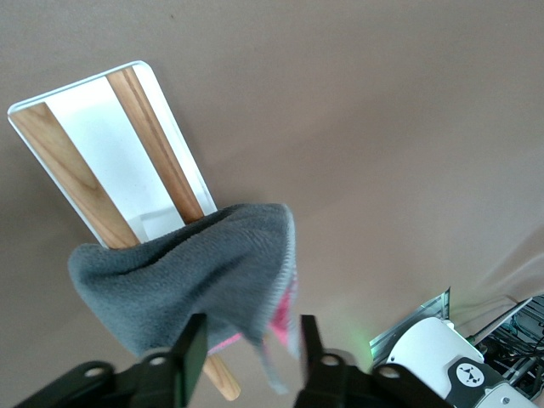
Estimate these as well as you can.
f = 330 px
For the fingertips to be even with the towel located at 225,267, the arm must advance 0.9 inches.
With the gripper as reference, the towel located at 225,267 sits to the left.
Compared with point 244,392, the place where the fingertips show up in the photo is higher.
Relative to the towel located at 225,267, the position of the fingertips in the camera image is lower.
